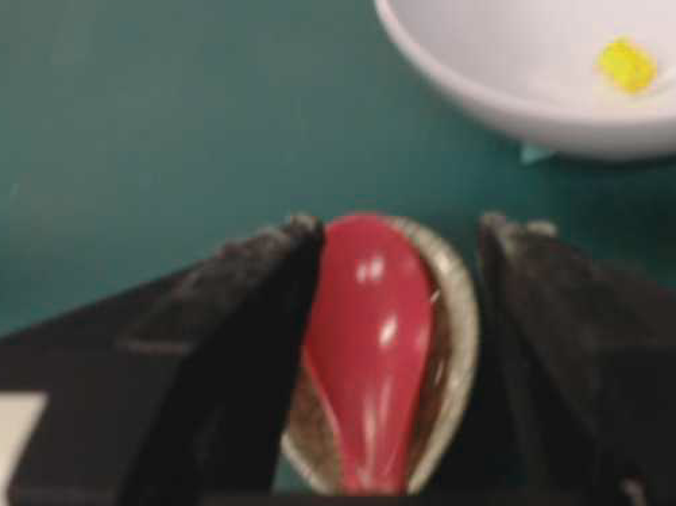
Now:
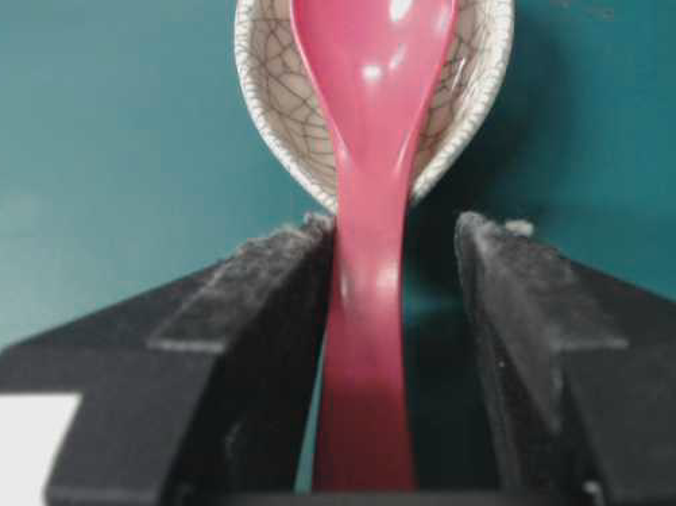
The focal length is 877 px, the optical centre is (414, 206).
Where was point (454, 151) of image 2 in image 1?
[436, 456]
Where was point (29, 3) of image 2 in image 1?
hidden
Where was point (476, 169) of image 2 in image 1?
[463, 446]
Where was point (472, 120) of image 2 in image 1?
[449, 426]
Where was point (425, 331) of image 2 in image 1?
out of view
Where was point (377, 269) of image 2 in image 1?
out of view
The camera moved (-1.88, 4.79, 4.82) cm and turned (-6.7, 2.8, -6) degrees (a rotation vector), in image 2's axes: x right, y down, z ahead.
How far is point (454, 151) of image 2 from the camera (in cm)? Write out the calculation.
In image 1: (436, 456)
Lens distortion: small
Corrected for the turn = (436, 456) rotated by (6.7, -2.8, 6) degrees = (373, 347)
Parallax in y = 347 − 151 = 196 px
Pixels from centre = 347 − 206 = 141 px
Depth = (focal length × move down − pixels from centre × move ahead) / parallax = (877 × 4.79 − 141 × 4.82) / 196 = (4200.83 − 679.62) / 196 = 3521.21 / 196 = 18.0 cm
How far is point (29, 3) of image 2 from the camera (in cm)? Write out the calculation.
In image 1: hidden, so can't triangulate
Depth by eye ≈ 24.3 cm
